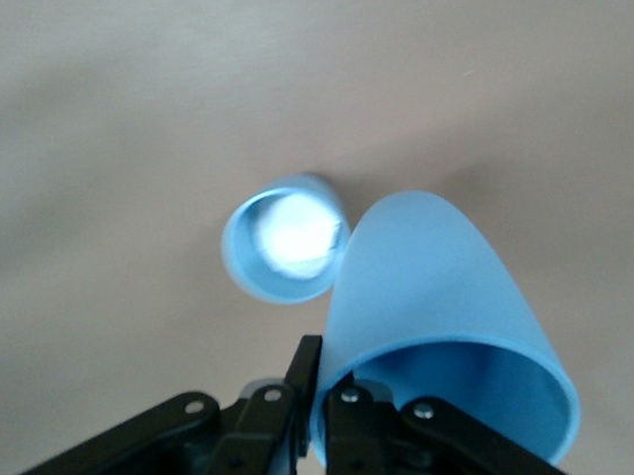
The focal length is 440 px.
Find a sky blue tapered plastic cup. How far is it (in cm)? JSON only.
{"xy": [430, 317], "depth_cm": 11.9}
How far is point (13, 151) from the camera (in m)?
0.366
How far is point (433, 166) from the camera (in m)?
0.383
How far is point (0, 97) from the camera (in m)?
0.354
